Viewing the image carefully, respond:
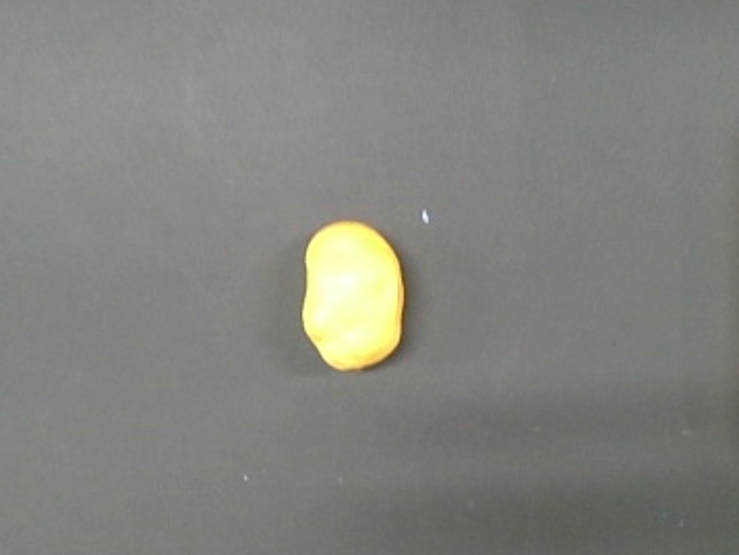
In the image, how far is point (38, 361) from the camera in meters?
0.55

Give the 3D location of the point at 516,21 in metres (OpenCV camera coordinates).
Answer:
(0.094, -0.163, 0.532)

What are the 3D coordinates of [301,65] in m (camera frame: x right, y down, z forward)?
(-0.045, -0.138, 0.535)

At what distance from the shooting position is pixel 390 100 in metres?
0.54

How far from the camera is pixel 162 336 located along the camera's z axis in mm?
551

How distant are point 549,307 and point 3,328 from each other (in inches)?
14.92

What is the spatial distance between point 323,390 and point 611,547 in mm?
232

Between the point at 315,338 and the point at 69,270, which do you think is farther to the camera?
the point at 69,270

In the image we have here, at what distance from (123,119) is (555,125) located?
11.26 inches

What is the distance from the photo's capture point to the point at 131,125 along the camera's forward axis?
53.9 cm

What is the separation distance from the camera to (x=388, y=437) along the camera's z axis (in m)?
0.56

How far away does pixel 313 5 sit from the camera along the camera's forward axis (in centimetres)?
53.2

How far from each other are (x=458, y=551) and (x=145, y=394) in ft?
0.81

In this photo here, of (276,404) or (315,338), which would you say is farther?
(276,404)

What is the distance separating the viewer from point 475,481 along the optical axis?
0.56m

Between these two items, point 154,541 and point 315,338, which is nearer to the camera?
point 315,338

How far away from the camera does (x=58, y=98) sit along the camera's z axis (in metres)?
0.54

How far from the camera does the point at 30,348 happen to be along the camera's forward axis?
1.810 ft

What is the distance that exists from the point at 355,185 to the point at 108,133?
0.17 meters

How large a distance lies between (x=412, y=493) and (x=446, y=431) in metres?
0.05

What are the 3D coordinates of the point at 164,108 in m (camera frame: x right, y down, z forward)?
(-0.137, -0.112, 0.538)
